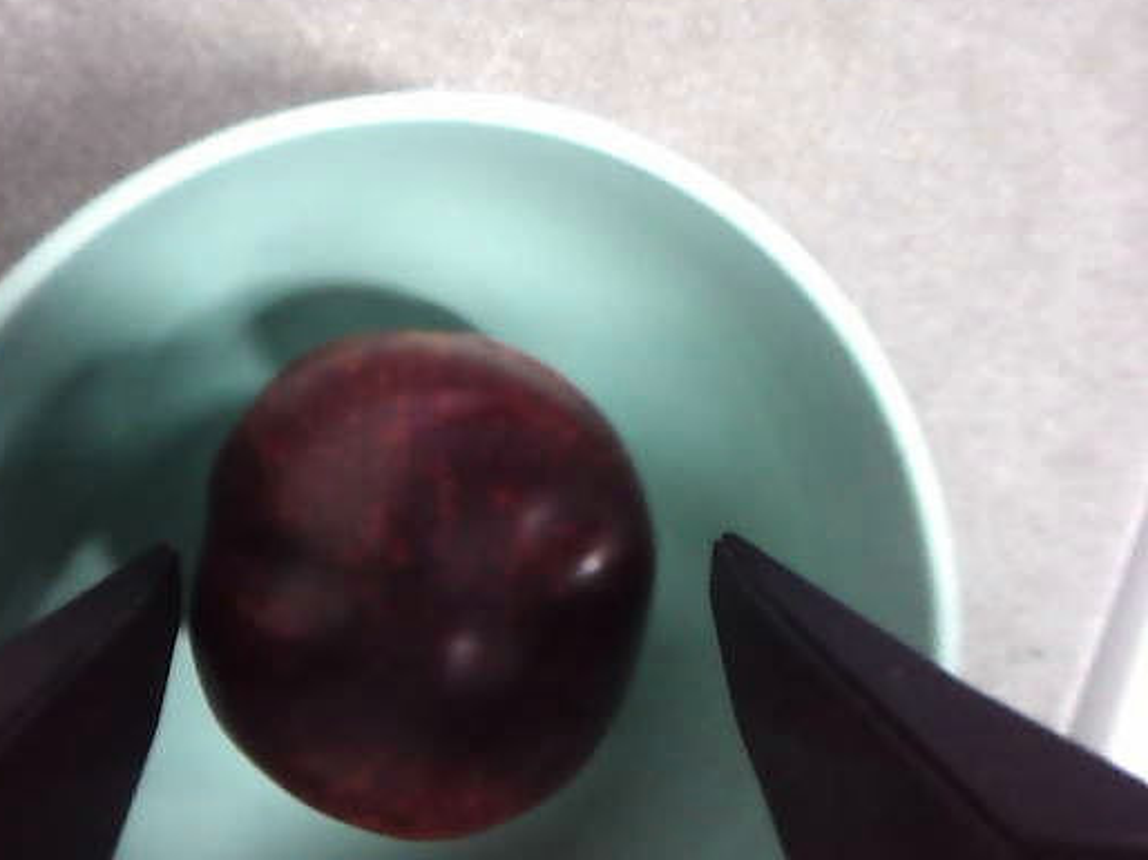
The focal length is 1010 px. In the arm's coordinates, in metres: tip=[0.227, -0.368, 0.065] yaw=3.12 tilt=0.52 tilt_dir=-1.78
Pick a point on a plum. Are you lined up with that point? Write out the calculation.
Plum: at (423, 617)
Spot straight below the gripper: (458, 569)
Offset right in the picture ≈ -0.006 m
Offset up in the picture ≈ -0.003 m
Picture right, in the arm's axes = (cos(yaw), sin(yaw)) = (cos(3.12), sin(3.12)) = (-1.000, 0.022)
Picture up, in the arm's axes = (-sin(yaw), cos(yaw)) = (-0.022, -1.000)
Move = offset right * picture right + offset up * picture up = -0.006 * (-1.000, 0.022) + (-0.003) * (-0.022, -1.000) = (0.006, 0.003) m
Goal = tip + move = (0.227, -0.368) + (0.006, 0.003) = (0.233, -0.365) m
Length of the move = sqrt(0.006^2 + 0.003^2) = 0.007 m
Lined up (within 0.02 m)? 0.007 < 0.02, so yes
